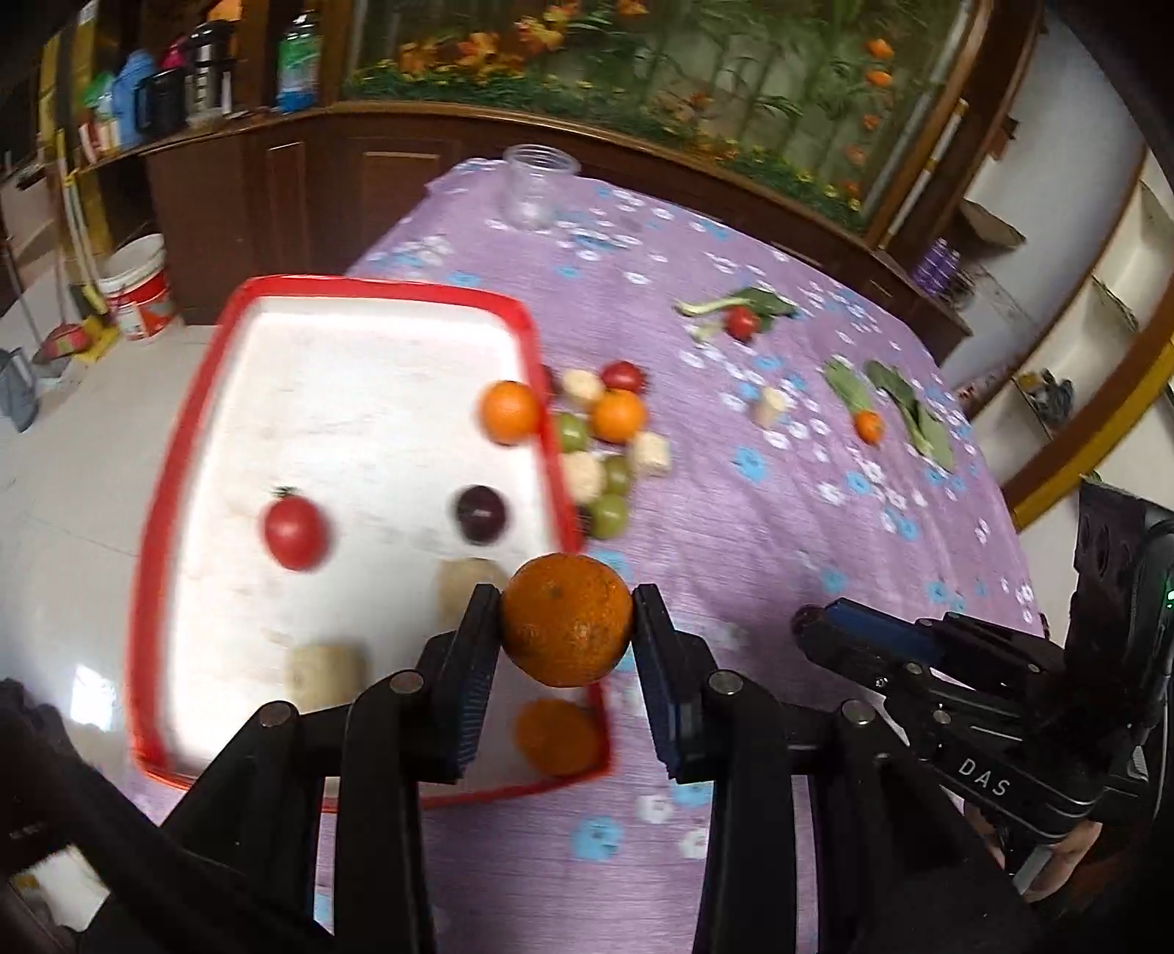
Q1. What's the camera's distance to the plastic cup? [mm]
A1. 392 millimetres

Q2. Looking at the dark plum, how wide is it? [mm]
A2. 25 millimetres

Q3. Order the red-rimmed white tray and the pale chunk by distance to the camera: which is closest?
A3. the red-rimmed white tray

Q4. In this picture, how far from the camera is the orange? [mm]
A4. 154 millimetres

